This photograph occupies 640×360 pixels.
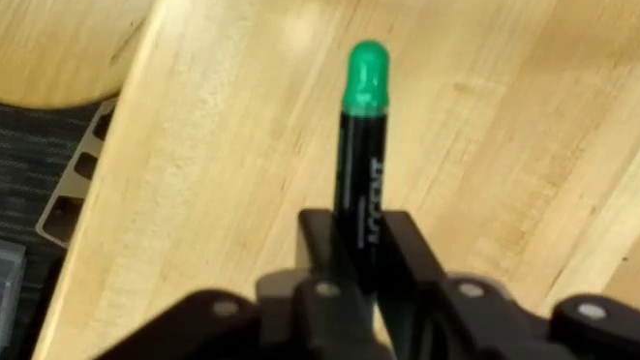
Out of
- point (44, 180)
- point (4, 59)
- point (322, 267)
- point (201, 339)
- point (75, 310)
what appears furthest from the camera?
point (44, 180)

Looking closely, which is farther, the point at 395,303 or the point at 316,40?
the point at 316,40

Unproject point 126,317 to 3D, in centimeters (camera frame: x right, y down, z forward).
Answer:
(-11.5, 8.2, 41.3)

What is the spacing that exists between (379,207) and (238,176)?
23.5cm

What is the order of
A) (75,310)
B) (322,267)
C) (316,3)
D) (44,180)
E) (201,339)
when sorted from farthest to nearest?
(44,180), (75,310), (316,3), (322,267), (201,339)

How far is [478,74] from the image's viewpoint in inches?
14.55

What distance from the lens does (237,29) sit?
0.353m

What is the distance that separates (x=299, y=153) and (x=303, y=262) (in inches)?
9.00

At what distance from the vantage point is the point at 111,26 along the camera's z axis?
66.6 centimetres

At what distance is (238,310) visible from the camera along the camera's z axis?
11.7 centimetres

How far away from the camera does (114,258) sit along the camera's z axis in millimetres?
399

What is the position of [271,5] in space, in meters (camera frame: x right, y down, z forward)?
(-0.024, -0.086, 0.349)

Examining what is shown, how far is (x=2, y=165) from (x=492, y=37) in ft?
4.220

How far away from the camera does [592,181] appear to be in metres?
0.398

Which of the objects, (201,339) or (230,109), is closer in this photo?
(201,339)

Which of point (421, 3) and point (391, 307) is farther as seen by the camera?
point (421, 3)

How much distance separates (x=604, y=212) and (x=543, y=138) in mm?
57

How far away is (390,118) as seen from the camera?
37.4 centimetres

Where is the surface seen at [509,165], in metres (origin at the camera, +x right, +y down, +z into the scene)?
(0.099, -0.007, 0.389)

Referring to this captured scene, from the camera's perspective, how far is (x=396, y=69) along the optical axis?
0.365 metres

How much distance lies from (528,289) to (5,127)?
1237mm

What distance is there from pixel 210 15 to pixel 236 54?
0.023m

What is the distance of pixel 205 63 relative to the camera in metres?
0.360
